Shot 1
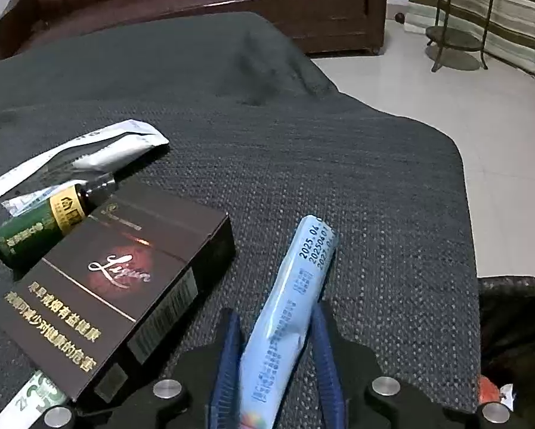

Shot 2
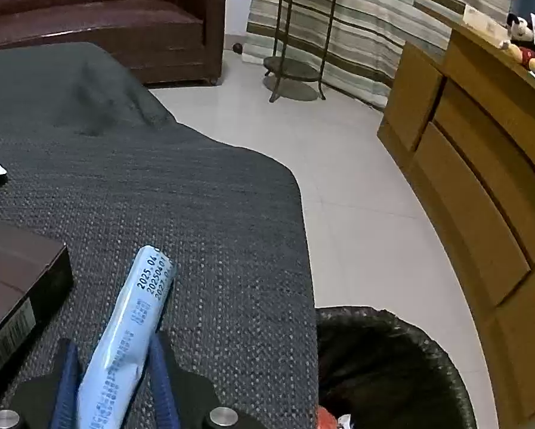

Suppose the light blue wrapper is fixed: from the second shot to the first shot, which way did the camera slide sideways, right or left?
left
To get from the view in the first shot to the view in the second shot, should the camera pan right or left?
right
